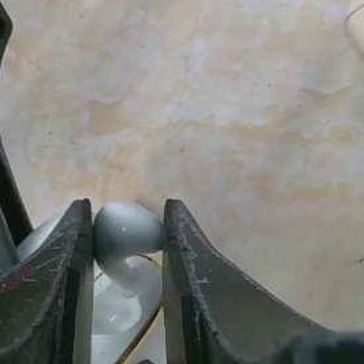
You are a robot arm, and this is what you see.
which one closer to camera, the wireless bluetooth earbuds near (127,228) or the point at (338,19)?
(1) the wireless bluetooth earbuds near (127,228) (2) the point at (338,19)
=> (1)
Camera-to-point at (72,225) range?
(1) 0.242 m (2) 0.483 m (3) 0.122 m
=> (3)
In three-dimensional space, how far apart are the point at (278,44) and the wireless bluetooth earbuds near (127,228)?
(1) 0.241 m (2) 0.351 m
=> (1)
